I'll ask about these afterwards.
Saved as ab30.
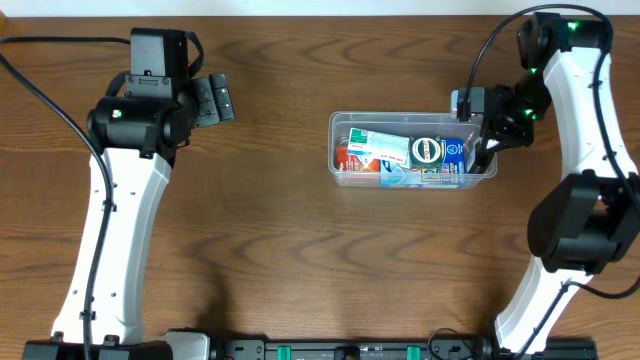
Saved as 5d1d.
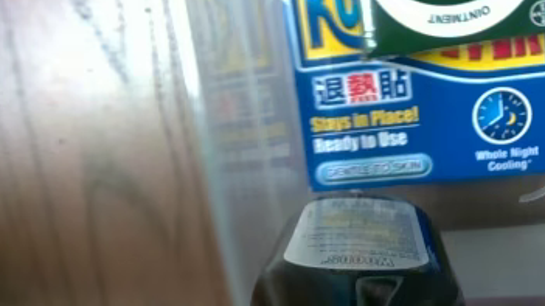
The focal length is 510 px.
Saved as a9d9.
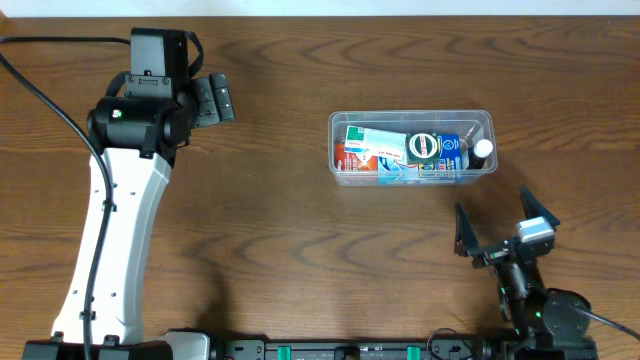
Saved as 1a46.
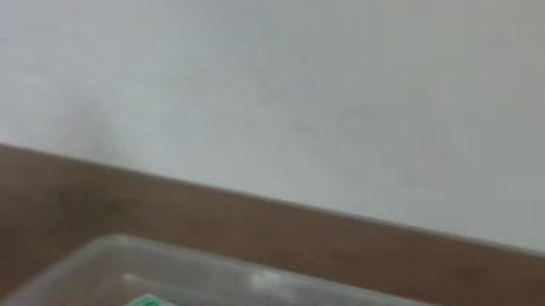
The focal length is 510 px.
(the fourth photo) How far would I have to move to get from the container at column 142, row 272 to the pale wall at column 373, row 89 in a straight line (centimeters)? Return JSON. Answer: {"value_cm": 33.5}
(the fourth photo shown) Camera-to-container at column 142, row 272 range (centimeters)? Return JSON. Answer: {"value_cm": 40.7}
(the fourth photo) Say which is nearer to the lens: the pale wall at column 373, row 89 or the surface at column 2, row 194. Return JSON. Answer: {"value": "pale wall at column 373, row 89"}
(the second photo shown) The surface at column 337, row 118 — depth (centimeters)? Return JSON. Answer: {"value_cm": 19.8}
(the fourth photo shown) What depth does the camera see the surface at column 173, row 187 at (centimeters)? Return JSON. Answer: {"value_cm": 73.6}
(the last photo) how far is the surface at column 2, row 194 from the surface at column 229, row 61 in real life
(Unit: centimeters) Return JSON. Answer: {"value_cm": 33.9}
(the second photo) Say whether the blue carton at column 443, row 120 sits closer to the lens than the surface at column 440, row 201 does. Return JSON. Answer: {"value": true}
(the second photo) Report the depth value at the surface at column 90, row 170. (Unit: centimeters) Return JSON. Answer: {"value_cm": 28.0}
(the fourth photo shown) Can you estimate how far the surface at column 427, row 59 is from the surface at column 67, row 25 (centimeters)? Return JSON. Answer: {"value_cm": 49.0}
